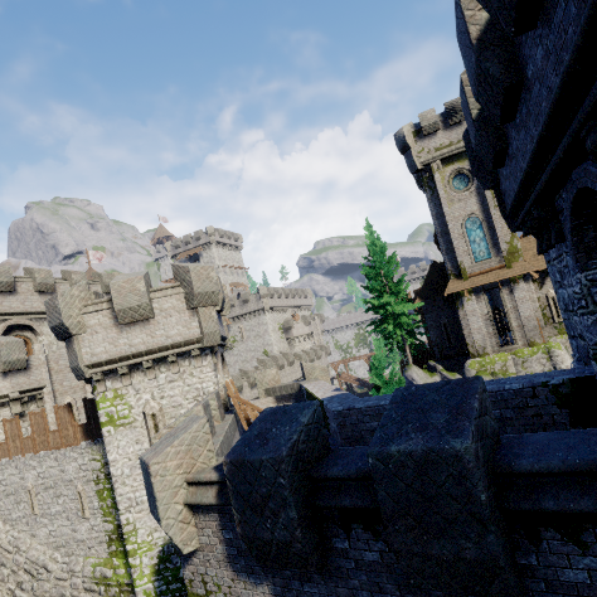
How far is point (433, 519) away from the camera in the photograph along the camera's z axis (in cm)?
453

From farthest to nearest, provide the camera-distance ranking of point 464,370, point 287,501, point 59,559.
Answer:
point 464,370, point 59,559, point 287,501

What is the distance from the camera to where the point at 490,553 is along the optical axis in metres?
4.14

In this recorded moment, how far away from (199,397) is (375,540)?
13881 millimetres

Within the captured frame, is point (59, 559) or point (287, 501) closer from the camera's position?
point (287, 501)

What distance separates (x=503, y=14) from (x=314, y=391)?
44.9 feet

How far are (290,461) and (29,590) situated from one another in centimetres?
2436

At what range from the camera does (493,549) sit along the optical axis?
412 cm

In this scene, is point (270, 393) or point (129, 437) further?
point (270, 393)

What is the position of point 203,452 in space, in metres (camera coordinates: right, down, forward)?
(-1.89, 3.15, 8.42)

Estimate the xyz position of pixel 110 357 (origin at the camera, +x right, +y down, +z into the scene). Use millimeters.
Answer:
(-7760, 2467, 17786)

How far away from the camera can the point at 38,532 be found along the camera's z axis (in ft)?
73.9

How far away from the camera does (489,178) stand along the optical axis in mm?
10406

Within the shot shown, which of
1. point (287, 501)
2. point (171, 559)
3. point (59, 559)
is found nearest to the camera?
point (287, 501)

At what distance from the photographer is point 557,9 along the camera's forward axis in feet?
11.9

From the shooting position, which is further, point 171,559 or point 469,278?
point 469,278

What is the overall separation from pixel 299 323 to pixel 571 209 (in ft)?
220

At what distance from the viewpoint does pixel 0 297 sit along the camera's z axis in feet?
103

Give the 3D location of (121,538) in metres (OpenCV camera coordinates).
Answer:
(-8.35, 11.52, 20.23)

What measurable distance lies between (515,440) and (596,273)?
375 centimetres

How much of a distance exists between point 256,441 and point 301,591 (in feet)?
8.19

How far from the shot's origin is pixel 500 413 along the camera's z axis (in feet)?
26.9

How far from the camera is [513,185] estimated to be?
332 inches
